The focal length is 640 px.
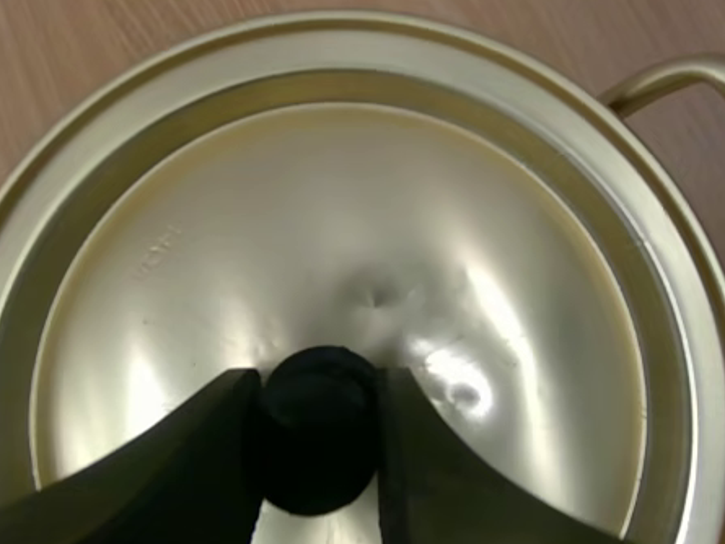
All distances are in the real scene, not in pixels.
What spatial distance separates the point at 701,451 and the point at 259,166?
113 mm

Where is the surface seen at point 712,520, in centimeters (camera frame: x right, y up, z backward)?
(7.2, -5.1, -13.0)

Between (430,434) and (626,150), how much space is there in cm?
7.9

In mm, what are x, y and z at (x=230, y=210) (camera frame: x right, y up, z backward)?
(-30, 14, -147)

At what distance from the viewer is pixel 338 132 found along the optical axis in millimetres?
146

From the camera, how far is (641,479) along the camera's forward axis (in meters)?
0.14

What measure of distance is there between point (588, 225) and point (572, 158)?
15 mm

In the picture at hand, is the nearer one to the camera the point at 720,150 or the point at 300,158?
the point at 300,158

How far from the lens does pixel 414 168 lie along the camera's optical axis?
0.472 ft

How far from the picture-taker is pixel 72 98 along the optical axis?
0.22 metres

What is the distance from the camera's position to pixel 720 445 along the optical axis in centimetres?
12.9

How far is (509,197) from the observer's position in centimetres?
14.1

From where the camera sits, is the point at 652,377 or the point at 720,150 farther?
the point at 720,150

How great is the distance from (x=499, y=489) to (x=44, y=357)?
0.11 metres

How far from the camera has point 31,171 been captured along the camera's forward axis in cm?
14.3

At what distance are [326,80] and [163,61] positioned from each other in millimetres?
39

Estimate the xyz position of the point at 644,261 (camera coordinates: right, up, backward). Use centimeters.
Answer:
(6.0, 0.2, -13.3)

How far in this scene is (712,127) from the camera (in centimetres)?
20.6

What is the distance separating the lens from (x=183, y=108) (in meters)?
0.14

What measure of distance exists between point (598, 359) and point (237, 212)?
0.286 feet

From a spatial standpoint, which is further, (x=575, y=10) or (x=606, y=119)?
(x=575, y=10)
